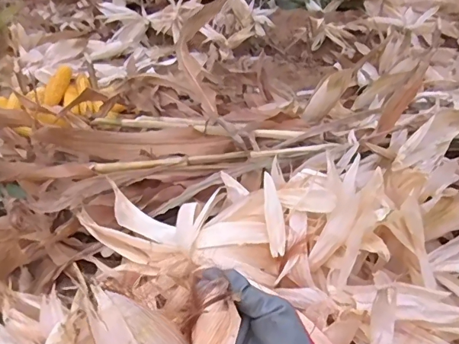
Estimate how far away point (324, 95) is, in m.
1.136
